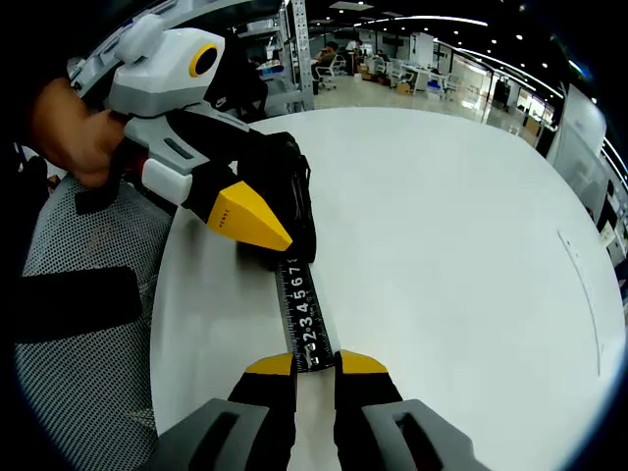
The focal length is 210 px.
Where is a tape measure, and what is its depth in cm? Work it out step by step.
Position in the image: (299, 304)
Edge pixels: (284, 319), (320, 309)
Span in pixels = sqrt((320 - 284)**2 + (319 - 309)**2) = 37 px
Actual span ~ 2.4 cm
Depth = focal length * actual span / span in pixels = 210 * 2.4 / 37 = 13.6 cm
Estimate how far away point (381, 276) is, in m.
0.151
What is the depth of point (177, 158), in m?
0.091
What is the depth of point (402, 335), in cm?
12.5
